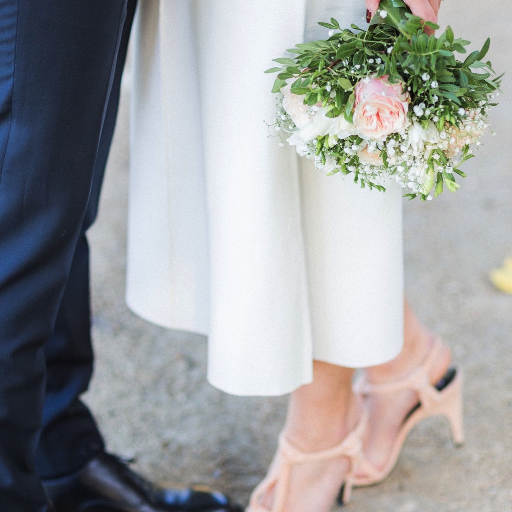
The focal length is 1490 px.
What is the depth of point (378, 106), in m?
1.436
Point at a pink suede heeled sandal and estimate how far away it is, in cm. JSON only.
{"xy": [279, 499], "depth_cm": 179.3}
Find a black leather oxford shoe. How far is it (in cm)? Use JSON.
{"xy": [137, 504], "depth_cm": 178.7}
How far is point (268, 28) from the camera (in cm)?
154.5
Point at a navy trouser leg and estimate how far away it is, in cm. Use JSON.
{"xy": [74, 312], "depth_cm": 173.5}
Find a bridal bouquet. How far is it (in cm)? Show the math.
Pixel: (387, 100)
Opposite edges: (274, 89), (488, 110)
Apparent size = √((488 - 274)² + (110 - 89)²) = 215 px
True size ≈ 21.3 cm
Depth = focal length · true size / apparent size = 1490 · 21.3 / 215 = 147.6 cm
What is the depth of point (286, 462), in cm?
179.3
